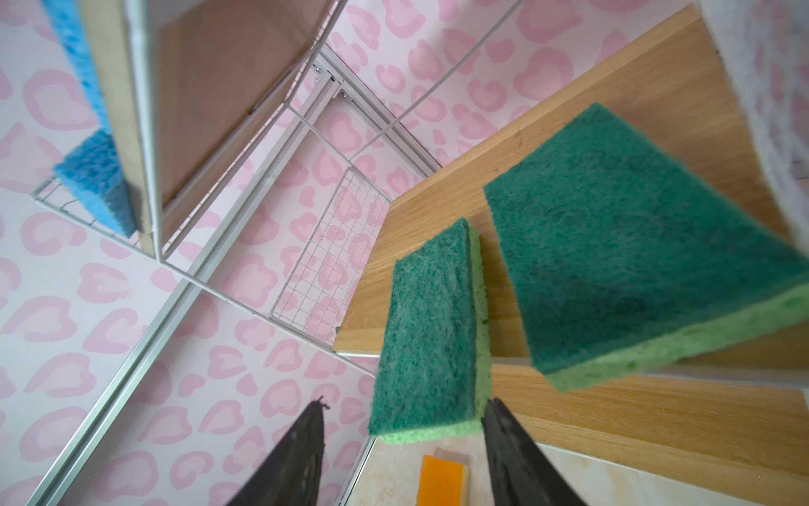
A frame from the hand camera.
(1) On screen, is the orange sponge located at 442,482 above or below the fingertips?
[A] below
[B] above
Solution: [A]
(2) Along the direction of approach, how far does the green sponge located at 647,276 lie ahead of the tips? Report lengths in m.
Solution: 0.013 m
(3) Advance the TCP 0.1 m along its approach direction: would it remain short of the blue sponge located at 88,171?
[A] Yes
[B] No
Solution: [B]
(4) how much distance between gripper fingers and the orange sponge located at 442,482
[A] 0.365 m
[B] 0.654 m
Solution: [A]
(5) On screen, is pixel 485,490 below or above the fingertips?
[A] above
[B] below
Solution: [B]
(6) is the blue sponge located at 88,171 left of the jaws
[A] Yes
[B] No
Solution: [A]
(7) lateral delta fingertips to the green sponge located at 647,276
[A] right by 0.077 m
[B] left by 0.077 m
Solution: [A]
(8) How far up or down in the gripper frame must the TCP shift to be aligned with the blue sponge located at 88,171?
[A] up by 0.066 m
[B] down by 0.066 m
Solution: [A]
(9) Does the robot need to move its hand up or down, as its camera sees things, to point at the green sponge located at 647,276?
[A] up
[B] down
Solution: [A]
